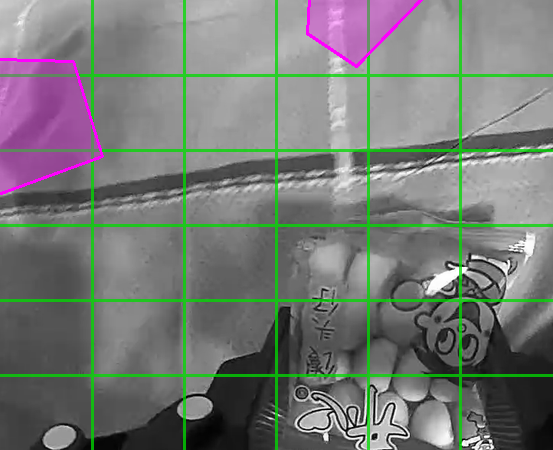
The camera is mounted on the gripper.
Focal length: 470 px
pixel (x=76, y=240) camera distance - 156 millimetres.
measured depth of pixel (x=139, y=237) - 151 millimetres.
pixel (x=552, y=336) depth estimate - 114 millimetres.
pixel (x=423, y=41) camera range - 144 millimetres.
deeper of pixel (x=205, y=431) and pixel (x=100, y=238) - Pixel (x=100, y=238).
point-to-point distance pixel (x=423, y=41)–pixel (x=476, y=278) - 86 millimetres.
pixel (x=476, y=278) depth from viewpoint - 102 millimetres.
